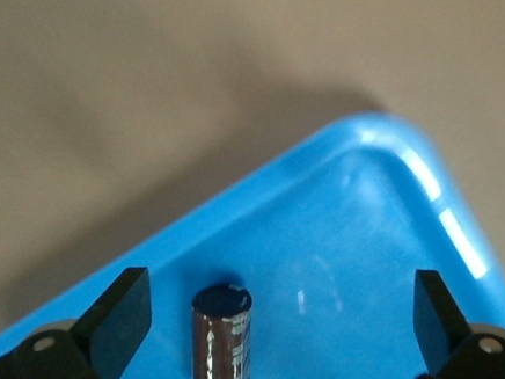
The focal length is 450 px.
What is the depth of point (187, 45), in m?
0.209
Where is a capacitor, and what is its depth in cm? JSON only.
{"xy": [222, 339], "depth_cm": 21.1}
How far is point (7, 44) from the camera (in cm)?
19.9
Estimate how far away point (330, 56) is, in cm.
21.8
